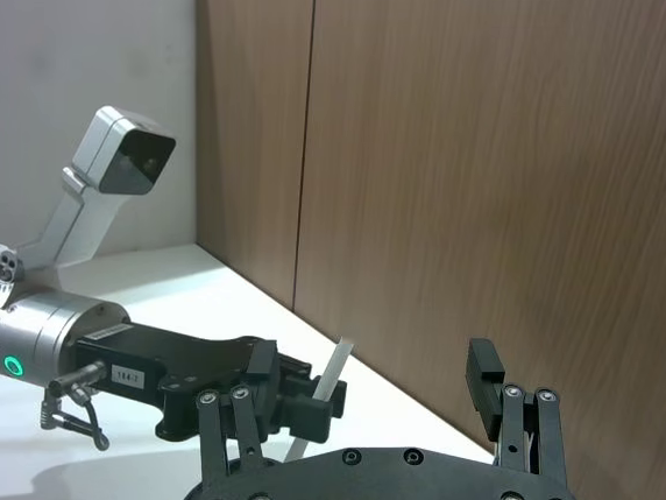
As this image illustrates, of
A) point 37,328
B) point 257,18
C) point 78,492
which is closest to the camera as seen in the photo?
point 37,328

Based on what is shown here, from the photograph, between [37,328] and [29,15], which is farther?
[29,15]

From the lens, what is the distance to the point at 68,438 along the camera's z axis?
1.478ft

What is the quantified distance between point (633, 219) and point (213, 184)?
0.720 meters

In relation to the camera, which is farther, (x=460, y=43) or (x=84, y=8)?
(x=84, y=8)

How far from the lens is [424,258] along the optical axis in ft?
1.682

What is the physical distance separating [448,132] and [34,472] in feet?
1.652

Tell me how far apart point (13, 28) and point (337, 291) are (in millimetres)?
618

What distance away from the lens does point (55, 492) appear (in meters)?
0.399

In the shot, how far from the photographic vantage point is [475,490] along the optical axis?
4.35 inches

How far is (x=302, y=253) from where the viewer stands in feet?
2.278

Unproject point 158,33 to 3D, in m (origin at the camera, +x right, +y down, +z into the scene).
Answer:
(-0.307, -0.383, 0.810)

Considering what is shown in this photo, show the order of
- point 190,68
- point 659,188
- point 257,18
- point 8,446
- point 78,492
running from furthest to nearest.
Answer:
point 190,68 → point 257,18 → point 8,446 → point 78,492 → point 659,188

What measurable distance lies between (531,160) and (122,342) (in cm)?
34.9

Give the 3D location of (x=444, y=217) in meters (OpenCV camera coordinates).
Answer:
(0.118, -0.034, 0.481)

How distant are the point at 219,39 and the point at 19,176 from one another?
15.75 inches

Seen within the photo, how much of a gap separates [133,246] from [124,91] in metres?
0.292

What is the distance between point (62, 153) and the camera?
2.561 ft

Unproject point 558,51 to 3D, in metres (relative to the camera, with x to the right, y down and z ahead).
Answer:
(0.183, -0.161, 0.364)

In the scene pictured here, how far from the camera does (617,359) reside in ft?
1.205

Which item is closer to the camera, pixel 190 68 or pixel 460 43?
pixel 460 43

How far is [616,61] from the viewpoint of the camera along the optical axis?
0.333m

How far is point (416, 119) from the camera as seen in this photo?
1.600 feet
